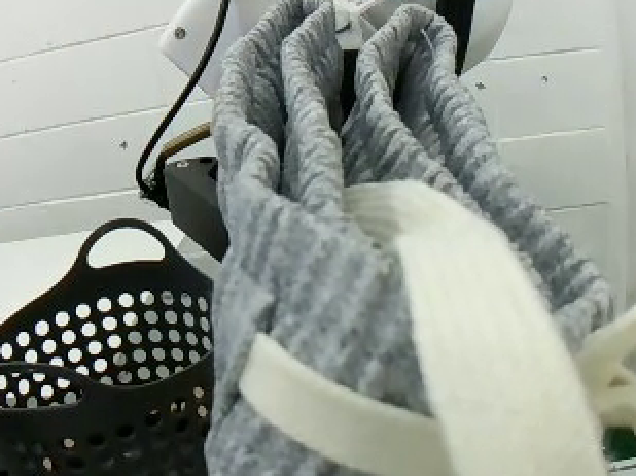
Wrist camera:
[request] How much depth separates pixel (27, 439) from pixel (579, 17)?
[reply] About 0.98 m.
[request] how far is pixel (198, 421) from pixel (307, 406) in real life
[reply] About 0.52 m.
[request] pixel (198, 421) vs pixel (73, 219), which is further away
[reply] Pixel (73, 219).
[request] Estimate how far from the lens pixel (556, 108) is.
[reply] About 1.58 m.
[request] Which is closer: pixel (124, 71), pixel (307, 406)?
[reply] Pixel (307, 406).
[request] Next, the distance between pixel (73, 219) and pixel (579, 17).
[reply] About 1.25 m.
[request] Find the distance between pixel (27, 439) and pixel (556, 108).
[reply] About 1.37 m.
